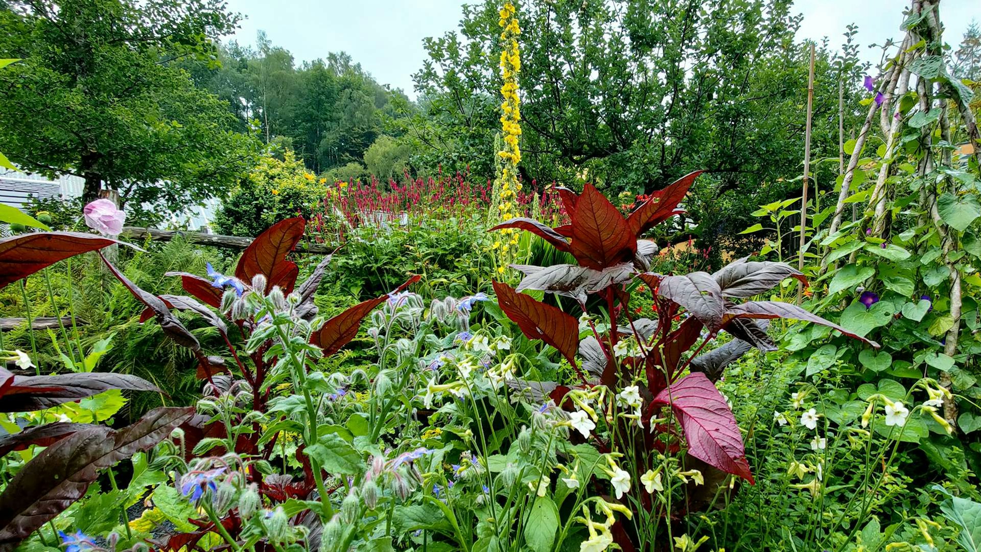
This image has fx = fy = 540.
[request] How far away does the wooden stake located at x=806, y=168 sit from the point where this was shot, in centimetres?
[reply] 161.3 centimeters
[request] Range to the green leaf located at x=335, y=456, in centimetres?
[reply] 59.8 centimeters
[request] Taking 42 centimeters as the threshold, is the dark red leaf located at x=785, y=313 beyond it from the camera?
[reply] yes
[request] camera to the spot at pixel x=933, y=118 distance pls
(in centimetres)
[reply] 117.9 centimeters
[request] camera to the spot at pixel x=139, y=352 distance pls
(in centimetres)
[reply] 171.6 centimeters
